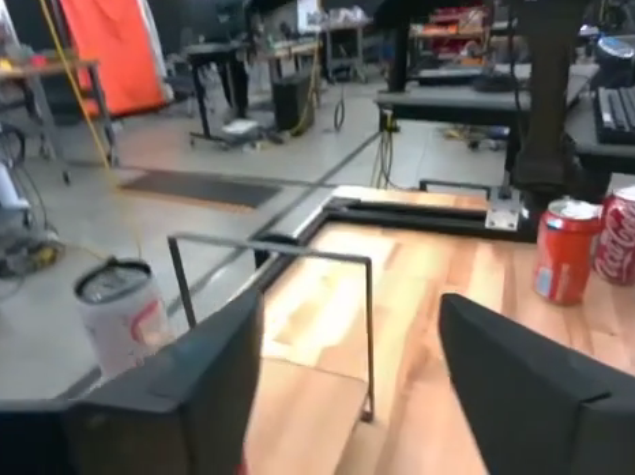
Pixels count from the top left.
1. Moving sideways at a steady speed, the Coca-Cola can at (628, 233) would exit the picture slowest by heading which way, left or right?
(a) right
(b) left
b
2. Suppose the left side of the image were blacked out. Would the Coca-Cola can at (628, 233) be hidden?
(a) no
(b) yes
a
